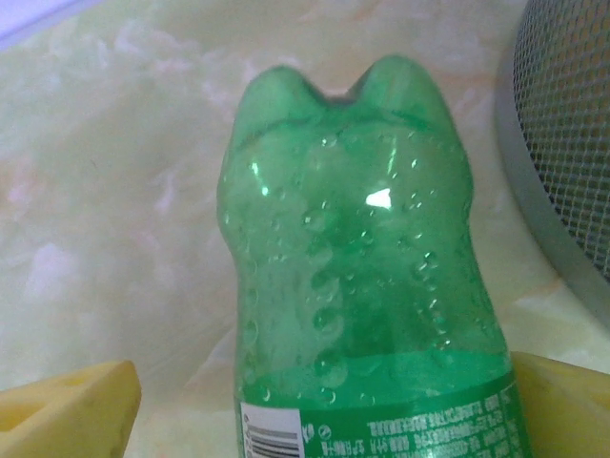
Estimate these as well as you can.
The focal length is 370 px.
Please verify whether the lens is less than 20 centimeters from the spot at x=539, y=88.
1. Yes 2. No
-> 1
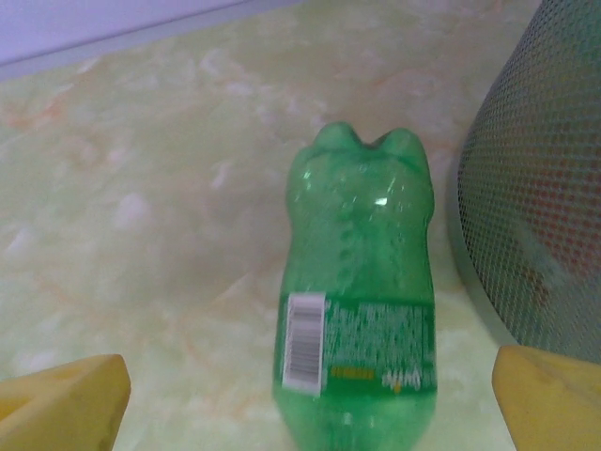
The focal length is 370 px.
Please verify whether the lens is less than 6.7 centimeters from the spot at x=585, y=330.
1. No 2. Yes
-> 1
